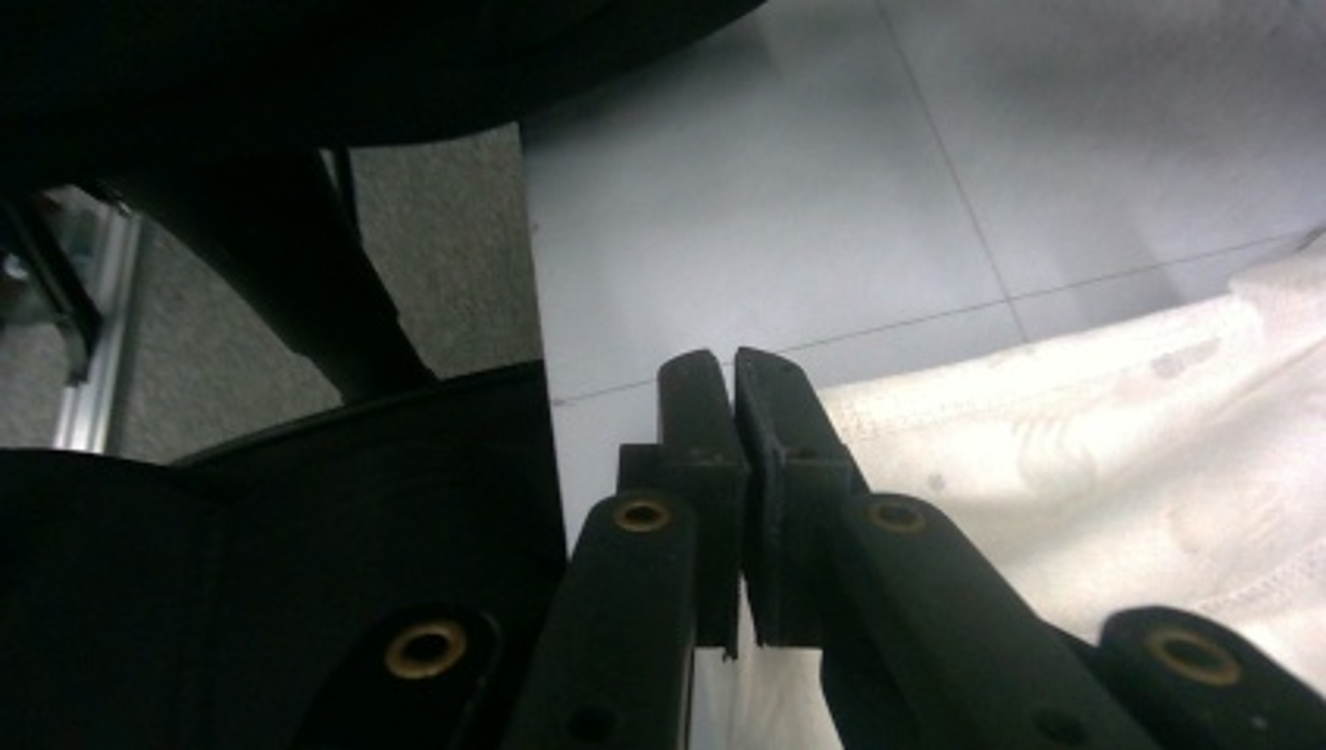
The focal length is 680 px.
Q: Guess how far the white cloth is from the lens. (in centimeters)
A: 13 centimetres.
